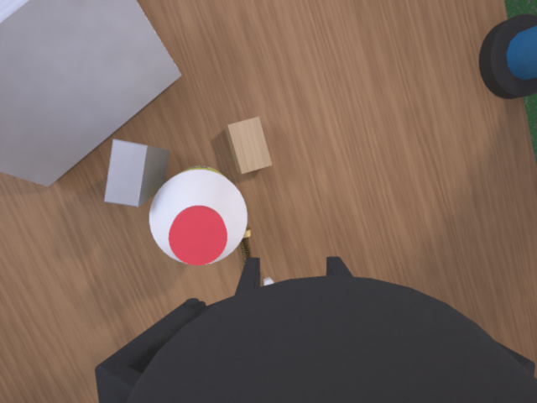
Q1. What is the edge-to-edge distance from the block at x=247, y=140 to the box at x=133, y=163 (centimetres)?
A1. 6 centimeters

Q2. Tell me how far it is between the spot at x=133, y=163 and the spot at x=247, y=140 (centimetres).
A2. 13 centimeters

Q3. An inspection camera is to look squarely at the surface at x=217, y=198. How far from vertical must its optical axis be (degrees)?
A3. 62°

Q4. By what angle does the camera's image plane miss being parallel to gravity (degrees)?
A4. 77°

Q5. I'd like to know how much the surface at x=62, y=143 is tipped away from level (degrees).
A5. 67°

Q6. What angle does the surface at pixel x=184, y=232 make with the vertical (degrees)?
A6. 90°

